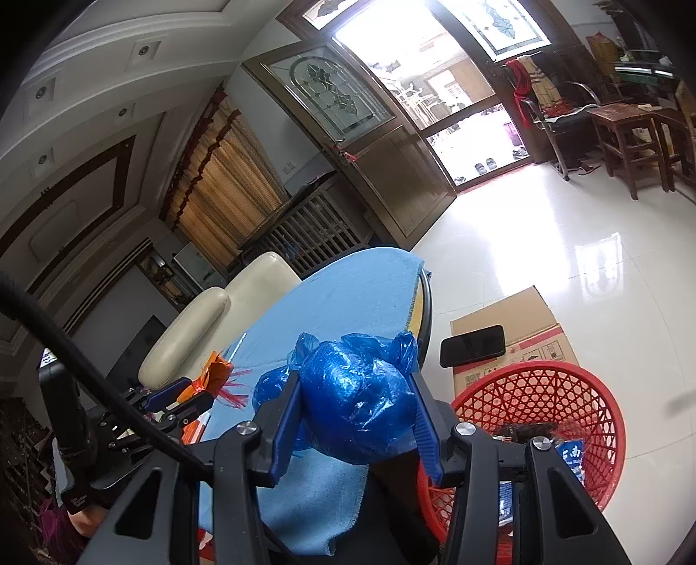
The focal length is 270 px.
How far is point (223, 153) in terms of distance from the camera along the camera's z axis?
2.718 meters

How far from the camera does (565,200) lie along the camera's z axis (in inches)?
48.31

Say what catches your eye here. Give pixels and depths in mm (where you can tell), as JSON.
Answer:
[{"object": "black phone", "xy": [472, 345], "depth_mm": 526}, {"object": "crumpled blue plastic bag", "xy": [356, 409], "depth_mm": 100}, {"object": "cardboard box", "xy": [504, 321], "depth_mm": 508}, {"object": "red mesh basket", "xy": [565, 404]}]

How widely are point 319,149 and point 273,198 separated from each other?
1.589 meters

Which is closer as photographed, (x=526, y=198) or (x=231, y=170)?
(x=526, y=198)

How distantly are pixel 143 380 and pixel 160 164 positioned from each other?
3.765m

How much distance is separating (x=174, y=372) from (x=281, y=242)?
208.9 cm

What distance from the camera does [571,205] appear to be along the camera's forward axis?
116.3 cm

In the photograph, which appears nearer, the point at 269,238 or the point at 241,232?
the point at 269,238

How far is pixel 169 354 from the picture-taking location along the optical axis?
2.643 ft

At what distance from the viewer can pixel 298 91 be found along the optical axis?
4.849 ft

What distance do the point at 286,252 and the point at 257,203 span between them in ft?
3.420

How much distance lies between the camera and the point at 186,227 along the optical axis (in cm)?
395.1

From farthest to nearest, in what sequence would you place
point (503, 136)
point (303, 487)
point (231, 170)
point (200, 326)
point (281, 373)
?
point (231, 170), point (503, 136), point (200, 326), point (303, 487), point (281, 373)

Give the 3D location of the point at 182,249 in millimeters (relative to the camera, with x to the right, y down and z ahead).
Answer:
(-3061, -1007, 4052)

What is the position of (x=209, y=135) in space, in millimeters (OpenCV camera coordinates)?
(-1825, -2176, 2545)

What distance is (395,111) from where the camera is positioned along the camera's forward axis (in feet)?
6.221

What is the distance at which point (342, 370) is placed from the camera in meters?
0.110
